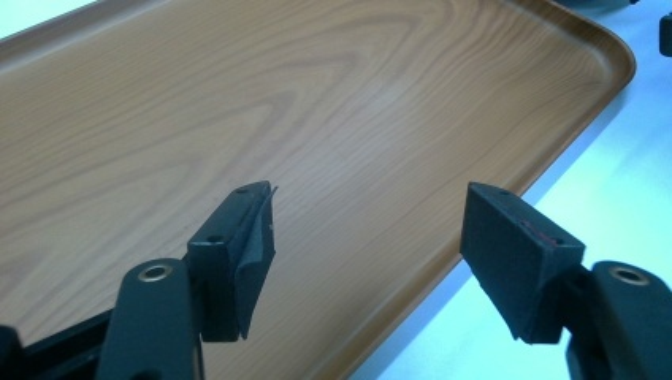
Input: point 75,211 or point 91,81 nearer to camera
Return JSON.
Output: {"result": "point 75,211"}
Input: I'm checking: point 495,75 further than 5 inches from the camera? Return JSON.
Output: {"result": true}
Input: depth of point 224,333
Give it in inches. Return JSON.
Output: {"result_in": 2.9}
